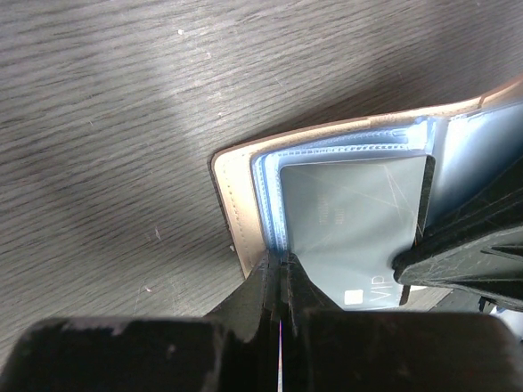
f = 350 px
The side offset from the fingertips to the grey card at pixel [351, 211] works out to 1 inch to the right.
The distance between the lens and the grey card at pixel [351, 211] is 5 inches.
